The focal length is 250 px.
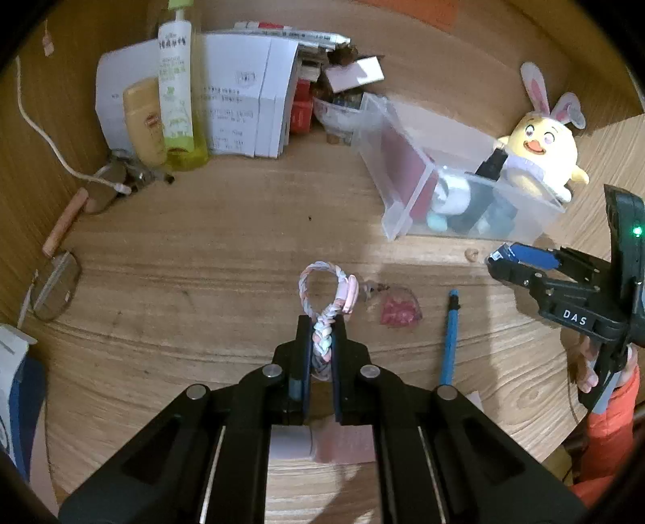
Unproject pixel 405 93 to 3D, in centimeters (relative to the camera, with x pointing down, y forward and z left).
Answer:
(-27.6, 32.7, -13.8)

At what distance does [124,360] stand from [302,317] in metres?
0.12

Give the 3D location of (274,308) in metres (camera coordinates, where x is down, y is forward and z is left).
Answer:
(0.030, 0.152, 0.030)

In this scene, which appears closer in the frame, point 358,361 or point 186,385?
point 358,361

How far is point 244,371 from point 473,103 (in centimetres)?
51.9

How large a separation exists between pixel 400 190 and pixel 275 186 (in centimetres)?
11.6

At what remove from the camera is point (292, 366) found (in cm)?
8.2

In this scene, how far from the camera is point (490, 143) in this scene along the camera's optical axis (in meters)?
0.29

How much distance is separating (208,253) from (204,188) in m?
0.08

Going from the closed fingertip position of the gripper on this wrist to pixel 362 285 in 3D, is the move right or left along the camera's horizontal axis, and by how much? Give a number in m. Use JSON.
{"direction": "right", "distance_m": 0.029}

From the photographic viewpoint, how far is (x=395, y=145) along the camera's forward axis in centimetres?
18.7

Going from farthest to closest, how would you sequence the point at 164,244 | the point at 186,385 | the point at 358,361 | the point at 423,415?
the point at 164,244 > the point at 186,385 > the point at 358,361 > the point at 423,415

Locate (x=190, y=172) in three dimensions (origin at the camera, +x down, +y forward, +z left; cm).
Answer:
(-9.2, 22.2, 13.8)

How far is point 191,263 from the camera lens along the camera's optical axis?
0.525ft

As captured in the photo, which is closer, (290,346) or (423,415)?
(423,415)

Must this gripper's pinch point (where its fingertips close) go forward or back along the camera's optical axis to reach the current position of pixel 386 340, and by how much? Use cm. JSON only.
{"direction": "forward", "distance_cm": 2.0}

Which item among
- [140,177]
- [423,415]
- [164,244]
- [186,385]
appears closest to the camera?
[423,415]

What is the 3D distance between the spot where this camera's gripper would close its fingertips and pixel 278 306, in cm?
3.6

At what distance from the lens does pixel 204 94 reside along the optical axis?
0.615 ft

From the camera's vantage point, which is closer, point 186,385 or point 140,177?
point 186,385

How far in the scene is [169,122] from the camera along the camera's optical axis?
0.18 meters

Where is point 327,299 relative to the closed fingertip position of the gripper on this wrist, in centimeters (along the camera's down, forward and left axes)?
(-0.9, 3.2, -0.4)

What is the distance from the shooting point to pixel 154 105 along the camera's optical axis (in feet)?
0.52

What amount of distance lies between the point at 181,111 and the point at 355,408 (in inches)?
10.08

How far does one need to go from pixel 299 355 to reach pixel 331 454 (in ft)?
0.20

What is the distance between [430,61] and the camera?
274 mm

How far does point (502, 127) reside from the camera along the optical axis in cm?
35.6
